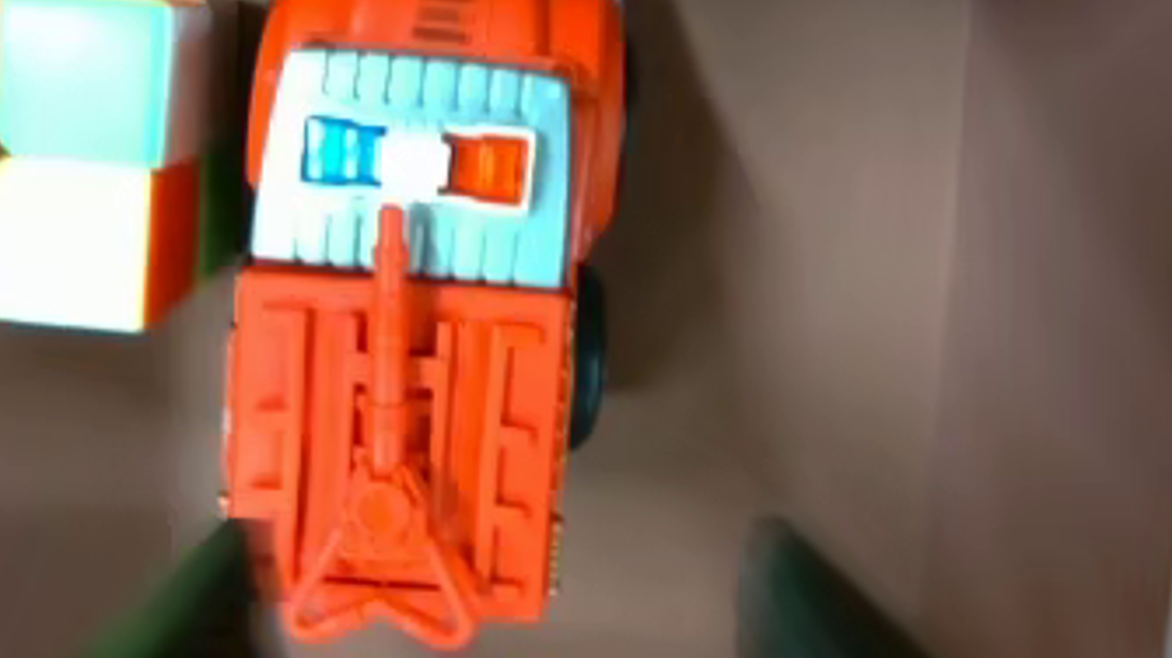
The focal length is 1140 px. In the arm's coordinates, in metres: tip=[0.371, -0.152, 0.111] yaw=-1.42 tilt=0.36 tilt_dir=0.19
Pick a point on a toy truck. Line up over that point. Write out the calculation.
Toy truck: pixel (418, 348)
Spot straight below the gripper: (513, 408)
Offset right in the picture ≈ -0.012 m
Offset up in the picture ≈ 0.008 m
Picture right, in the arm's axes = (cos(yaw), sin(yaw)) = (cos(-1.42), sin(-1.42)) = (0.150, -0.989)
Picture up, in the arm's axes = (-sin(yaw), cos(yaw)) = (0.989, 0.150)
Move = offset right × picture right + offset up × picture up = -0.012 × (0.150, -0.989) + 0.008 × (0.989, 0.150) = (0.006, 0.013) m
Goal = tip + move = (0.371, -0.152) + (0.006, 0.013) = (0.377, -0.139) m
Length of the move = √(0.006² + 0.013²) = 0.014 m
Lined up before moving (within 0.02 m)? 0.014 < 0.02, so yes
